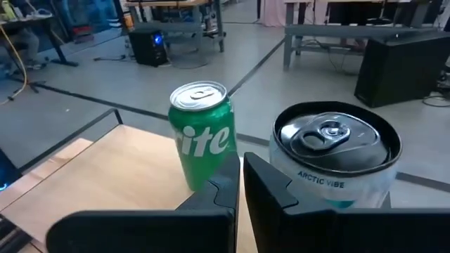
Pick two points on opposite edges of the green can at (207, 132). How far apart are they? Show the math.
True span ≈ 5.9 cm
Edge pixels: (175, 141), (234, 125)
Apparent span = √((234 − 175)² + (141 − 125)²) = 61 px
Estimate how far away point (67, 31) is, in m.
4.057
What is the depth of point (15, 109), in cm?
259.6
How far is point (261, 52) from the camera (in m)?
3.327
